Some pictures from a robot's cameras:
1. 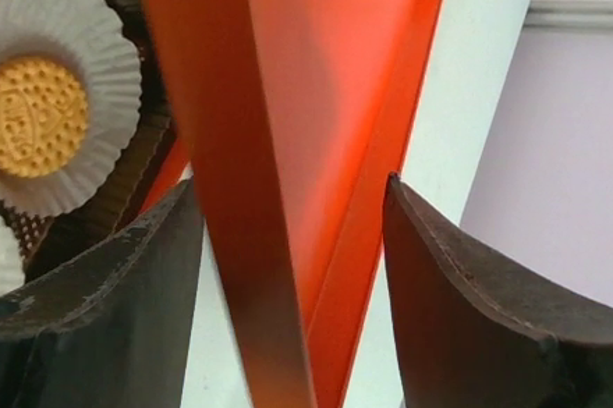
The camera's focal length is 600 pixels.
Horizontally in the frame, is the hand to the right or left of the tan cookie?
Right.

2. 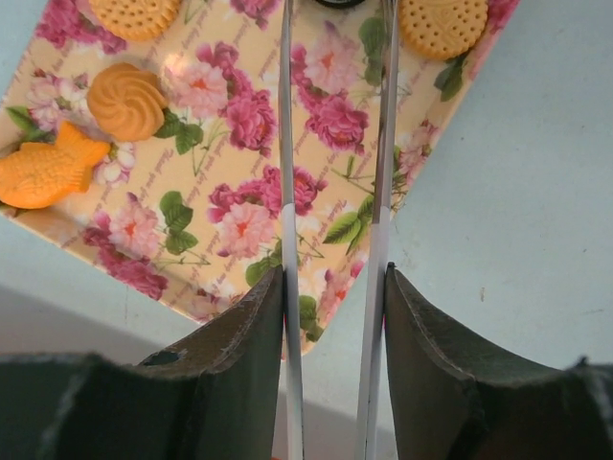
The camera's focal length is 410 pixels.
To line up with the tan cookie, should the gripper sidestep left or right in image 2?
Right.

